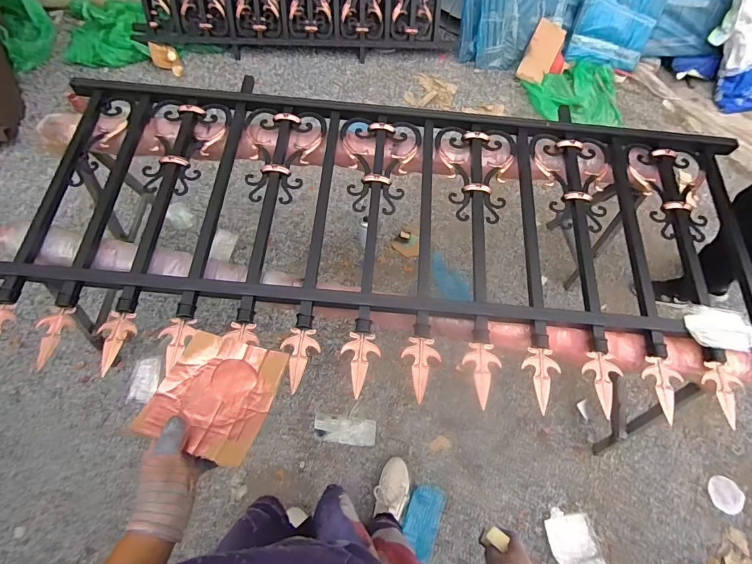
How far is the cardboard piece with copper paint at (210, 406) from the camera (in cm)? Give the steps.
Opposite edges: (235, 339), (189, 454)
Actual size ≈ 16.4 cm
Apparent size = sqrt((235 - 189)^2 + (454 - 339)^2) = 124 px
Focal length ≈ 400 px
Depth = focal length * actual size / apparent size = 400 * 16.4 / 124 = 52.9 cm
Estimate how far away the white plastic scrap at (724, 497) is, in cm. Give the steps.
Opposite edges: (726, 477), (726, 514)
Actual size ≈ 12.8 cm
Apparent size = 514 - 477 = 37 px
Depth = focal length * actual size / apparent size = 400 * 12.8 / 37 = 138.4 cm
